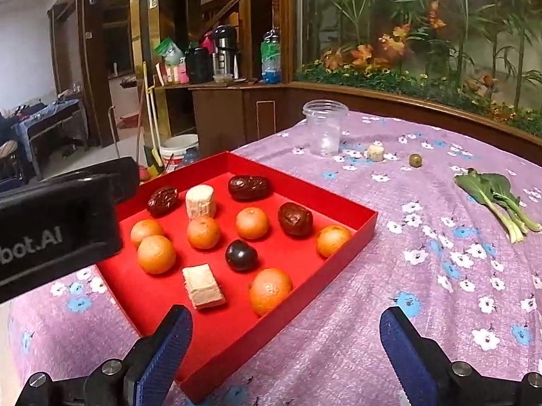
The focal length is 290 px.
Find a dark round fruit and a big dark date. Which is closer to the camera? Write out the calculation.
Dark round fruit: pixel (241, 255), depth ~ 24.2 cm
Big dark date: pixel (243, 188), depth ~ 33.3 cm
Depths: 24.2 < 33.3
Answer: dark round fruit
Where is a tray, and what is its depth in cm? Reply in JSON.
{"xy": [223, 335], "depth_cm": 19.7}
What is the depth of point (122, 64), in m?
3.602
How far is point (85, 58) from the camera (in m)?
2.333
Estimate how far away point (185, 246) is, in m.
0.275
